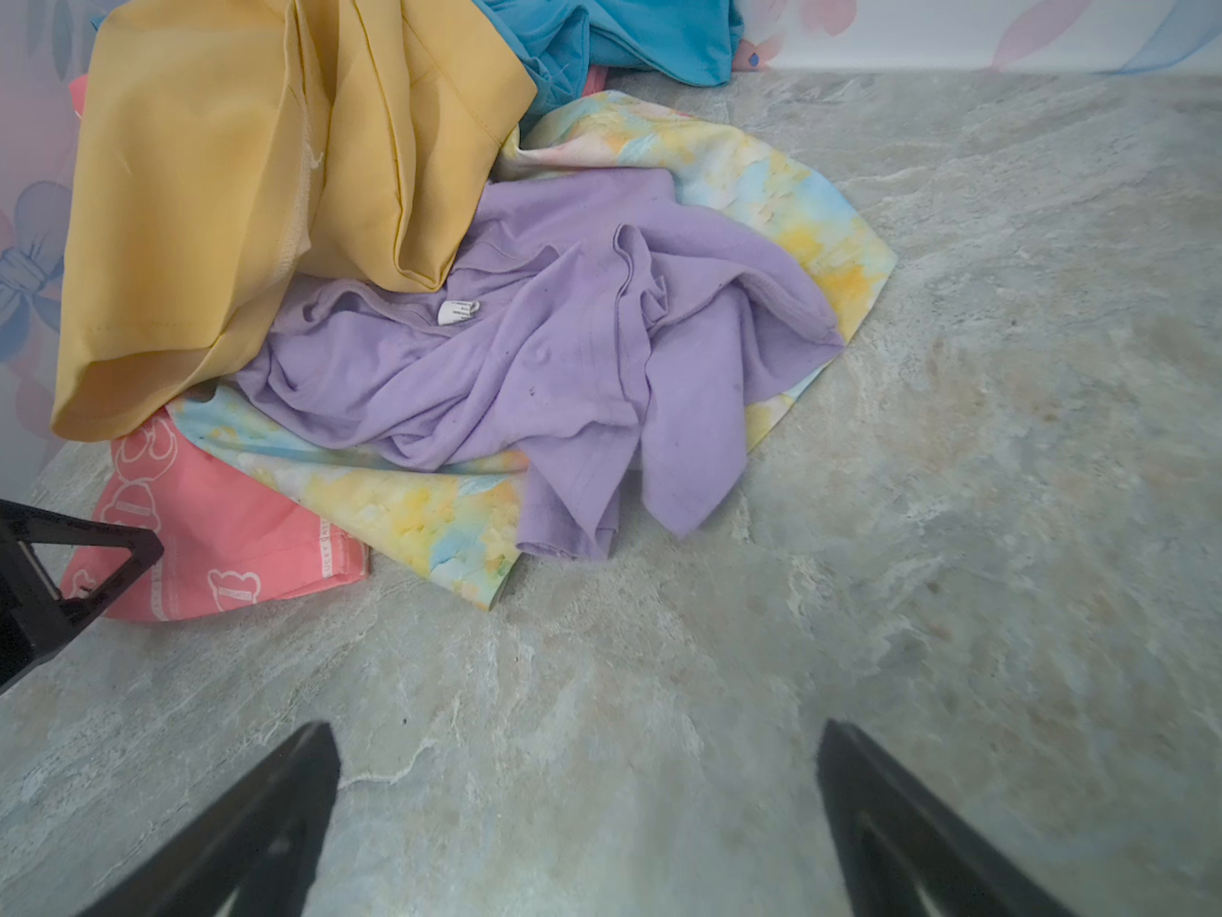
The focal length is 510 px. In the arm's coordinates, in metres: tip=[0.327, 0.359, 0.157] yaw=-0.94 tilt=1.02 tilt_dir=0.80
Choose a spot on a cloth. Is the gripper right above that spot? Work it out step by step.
Cloth: pixel (292, 131)
Where the gripper would land: (663, 764)
Error right in the picture ≈ -0.145 m
Error up in the picture ≈ 0.261 m
Picture right, in the arm's axes = (cos(yaw), sin(yaw)) = (cos(-0.94), sin(-0.94)) = (0.590, -0.808)
Picture up, in the arm's axes = (-sin(yaw), cos(yaw)) = (0.808, 0.590)
Move = error right * picture right + error up * picture up = -0.145 * (0.590, -0.808) + 0.261 * (0.808, 0.590) = (0.125, 0.271) m
Goal = tip + move = (0.327, 0.359) + (0.125, 0.271) = (0.452, 0.630) m
Distance to move = sqrt(0.125^2 + 0.271^2) = 0.298 m
Lined up (within 0.02 m)? 0.298 >= 0.02, so no
